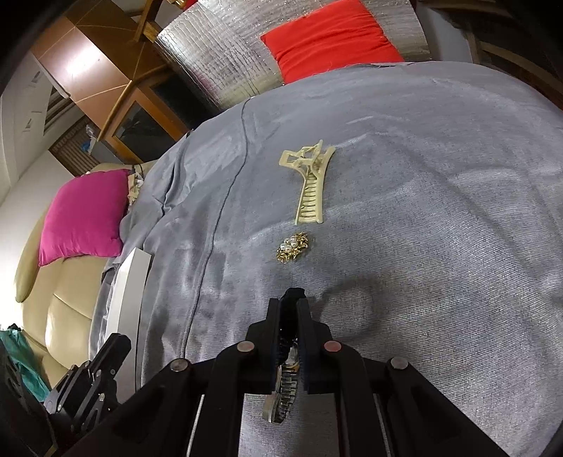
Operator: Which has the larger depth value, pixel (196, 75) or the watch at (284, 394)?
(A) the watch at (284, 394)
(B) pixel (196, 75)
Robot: (B) pixel (196, 75)
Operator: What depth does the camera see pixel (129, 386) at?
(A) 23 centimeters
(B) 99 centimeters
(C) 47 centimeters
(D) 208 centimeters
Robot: (A) 23 centimeters
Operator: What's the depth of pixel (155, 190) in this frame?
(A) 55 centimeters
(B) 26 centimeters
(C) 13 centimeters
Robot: (A) 55 centimeters
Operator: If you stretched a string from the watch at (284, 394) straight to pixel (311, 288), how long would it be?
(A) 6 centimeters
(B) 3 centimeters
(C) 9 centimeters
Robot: (C) 9 centimeters
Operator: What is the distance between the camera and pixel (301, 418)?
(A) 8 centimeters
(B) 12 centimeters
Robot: (B) 12 centimeters
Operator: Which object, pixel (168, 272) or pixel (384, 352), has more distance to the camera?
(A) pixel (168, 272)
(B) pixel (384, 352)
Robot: (A) pixel (168, 272)
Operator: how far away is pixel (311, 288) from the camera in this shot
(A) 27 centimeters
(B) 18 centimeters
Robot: (B) 18 centimeters
